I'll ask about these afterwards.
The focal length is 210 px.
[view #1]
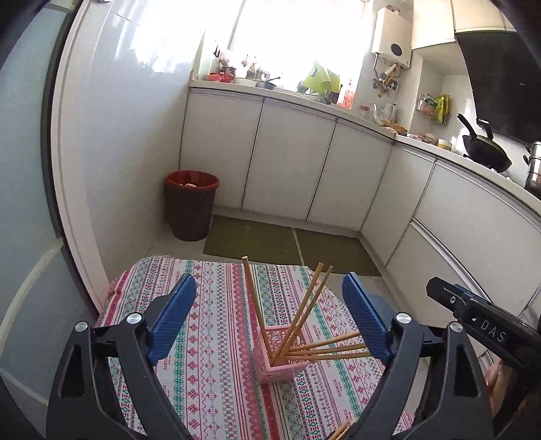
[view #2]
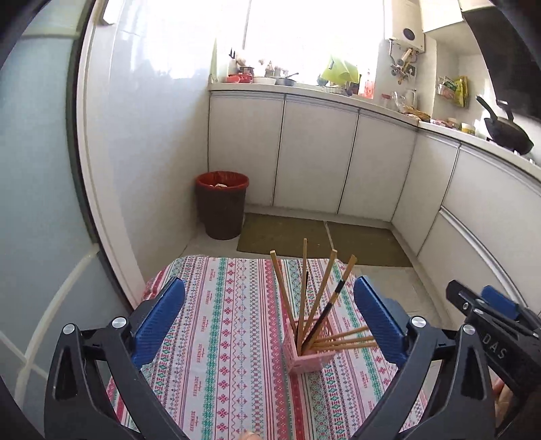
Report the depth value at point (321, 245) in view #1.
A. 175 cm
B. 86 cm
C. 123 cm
C
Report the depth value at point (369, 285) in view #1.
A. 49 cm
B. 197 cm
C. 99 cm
C
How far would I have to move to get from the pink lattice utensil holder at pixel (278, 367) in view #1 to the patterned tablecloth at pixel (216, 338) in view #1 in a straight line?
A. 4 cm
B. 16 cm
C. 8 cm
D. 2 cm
B
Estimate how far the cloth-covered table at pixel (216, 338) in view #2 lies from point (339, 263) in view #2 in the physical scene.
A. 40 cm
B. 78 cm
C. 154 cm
A
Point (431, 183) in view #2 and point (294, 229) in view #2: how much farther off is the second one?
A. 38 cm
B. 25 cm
A
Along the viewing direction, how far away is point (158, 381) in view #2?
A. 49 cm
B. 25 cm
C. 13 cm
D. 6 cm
B
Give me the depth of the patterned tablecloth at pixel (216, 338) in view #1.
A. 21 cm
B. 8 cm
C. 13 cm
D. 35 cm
D
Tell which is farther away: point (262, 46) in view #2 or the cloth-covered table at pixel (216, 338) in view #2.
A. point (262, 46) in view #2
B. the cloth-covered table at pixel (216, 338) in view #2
A
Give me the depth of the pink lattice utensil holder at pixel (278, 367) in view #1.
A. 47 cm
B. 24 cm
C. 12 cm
B
